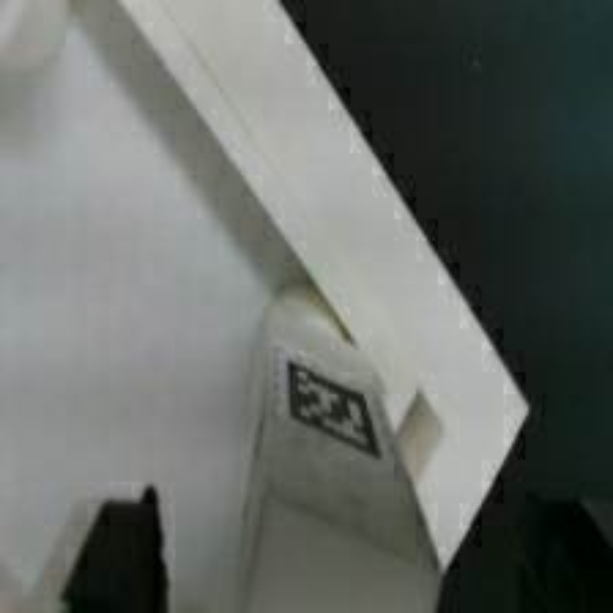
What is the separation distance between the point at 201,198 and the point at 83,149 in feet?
0.125

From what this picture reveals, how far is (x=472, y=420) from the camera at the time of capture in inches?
5.26

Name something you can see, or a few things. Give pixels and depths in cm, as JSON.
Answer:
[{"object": "slab", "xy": [138, 302], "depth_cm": 14.9}, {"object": "tagged leg", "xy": [335, 411], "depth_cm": 9.7}]

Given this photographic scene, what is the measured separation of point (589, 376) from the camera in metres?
0.165

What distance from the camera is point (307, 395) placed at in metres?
0.098

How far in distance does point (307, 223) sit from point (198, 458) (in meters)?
0.070

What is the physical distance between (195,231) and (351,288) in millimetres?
57

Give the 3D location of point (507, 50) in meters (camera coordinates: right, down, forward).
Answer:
(0.067, -0.048, 0.147)

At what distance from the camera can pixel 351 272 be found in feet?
0.409

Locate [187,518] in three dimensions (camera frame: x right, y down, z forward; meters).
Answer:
(-0.046, 0.045, 0.161)

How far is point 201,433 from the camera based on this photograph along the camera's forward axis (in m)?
0.157

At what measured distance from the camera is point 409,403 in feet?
0.431

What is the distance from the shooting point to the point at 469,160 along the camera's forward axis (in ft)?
0.495

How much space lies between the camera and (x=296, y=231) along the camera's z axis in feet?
0.400

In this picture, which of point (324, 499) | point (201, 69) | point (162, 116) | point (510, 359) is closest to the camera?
point (324, 499)

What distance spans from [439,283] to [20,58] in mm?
128

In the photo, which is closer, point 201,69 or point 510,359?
point 201,69
